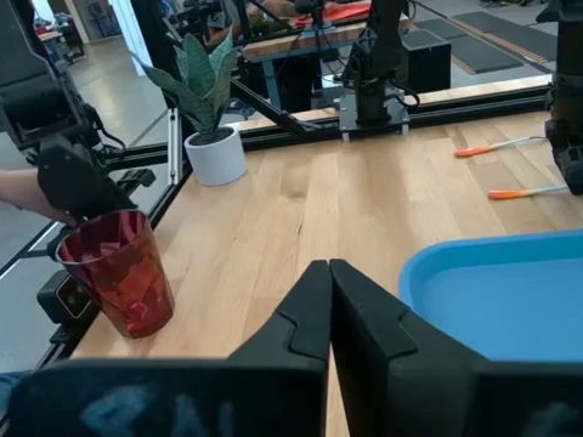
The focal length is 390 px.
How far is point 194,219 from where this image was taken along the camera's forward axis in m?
0.601

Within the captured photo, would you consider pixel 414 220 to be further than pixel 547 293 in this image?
Yes

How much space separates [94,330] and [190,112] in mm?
374

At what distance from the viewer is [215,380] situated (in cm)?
3.4

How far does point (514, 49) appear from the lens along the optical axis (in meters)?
3.797

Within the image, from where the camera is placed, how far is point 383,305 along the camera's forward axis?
0.251ft

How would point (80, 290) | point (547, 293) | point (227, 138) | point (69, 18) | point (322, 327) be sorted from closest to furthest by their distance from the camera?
point (322, 327)
point (547, 293)
point (80, 290)
point (227, 138)
point (69, 18)

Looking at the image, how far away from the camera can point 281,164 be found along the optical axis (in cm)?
70.8

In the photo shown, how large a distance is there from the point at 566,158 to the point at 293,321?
466 mm

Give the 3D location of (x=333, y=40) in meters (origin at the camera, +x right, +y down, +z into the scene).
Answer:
(0.204, -0.871, 1.920)

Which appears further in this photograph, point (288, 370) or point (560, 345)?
point (560, 345)

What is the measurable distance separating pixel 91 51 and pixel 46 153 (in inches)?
237.93

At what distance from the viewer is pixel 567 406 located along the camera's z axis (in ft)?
0.113

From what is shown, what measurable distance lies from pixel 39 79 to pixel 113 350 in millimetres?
280

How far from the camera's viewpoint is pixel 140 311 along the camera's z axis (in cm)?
39.3

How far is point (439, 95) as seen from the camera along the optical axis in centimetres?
82.1

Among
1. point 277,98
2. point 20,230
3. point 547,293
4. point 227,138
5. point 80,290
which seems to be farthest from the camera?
point 20,230

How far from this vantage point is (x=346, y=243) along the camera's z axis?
483 millimetres

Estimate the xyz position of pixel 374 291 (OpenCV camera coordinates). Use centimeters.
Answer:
(1.7, 1.5, 8.3)

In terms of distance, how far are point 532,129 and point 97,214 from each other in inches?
25.87

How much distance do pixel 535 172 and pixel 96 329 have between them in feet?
1.923

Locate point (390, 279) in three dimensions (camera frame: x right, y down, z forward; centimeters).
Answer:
(10.4, 6.4, 41.6)

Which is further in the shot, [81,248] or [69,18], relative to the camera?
[69,18]
